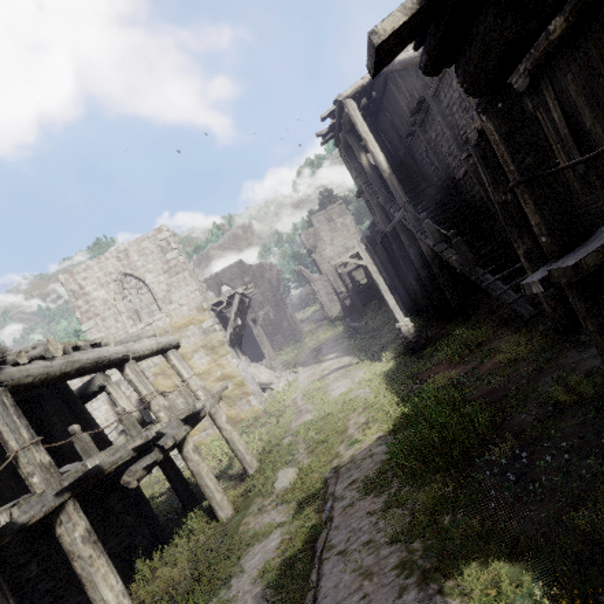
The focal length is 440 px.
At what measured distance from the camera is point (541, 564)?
419 centimetres

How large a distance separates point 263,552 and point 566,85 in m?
8.70

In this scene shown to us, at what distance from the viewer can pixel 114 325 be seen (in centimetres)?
2381

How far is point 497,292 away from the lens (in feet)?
41.2

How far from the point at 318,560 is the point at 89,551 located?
3.57 meters

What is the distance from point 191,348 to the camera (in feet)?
77.8

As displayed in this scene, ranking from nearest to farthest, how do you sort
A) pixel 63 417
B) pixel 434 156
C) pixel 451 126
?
pixel 63 417, pixel 451 126, pixel 434 156

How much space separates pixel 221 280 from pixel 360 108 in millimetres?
31466

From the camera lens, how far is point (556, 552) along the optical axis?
3.94 metres

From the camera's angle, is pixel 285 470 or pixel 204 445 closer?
pixel 285 470

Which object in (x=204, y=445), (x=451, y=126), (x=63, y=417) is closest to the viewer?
(x=63, y=417)

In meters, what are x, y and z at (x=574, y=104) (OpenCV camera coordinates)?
(4.01, -2.90, 5.93)

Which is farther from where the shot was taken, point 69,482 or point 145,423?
point 145,423

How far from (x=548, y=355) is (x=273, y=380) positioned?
21.0m

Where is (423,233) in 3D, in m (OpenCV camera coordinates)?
(4.76, -2.72, 16.61)

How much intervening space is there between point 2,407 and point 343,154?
19.9m

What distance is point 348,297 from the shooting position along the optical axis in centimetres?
4561

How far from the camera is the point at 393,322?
25400 mm

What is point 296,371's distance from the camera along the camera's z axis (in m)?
28.3

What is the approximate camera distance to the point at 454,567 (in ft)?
14.8

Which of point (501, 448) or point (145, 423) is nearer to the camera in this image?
point (501, 448)

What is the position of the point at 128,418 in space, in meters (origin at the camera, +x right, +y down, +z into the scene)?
(-3.81, 2.50, 10.27)

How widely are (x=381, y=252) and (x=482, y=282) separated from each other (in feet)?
38.5
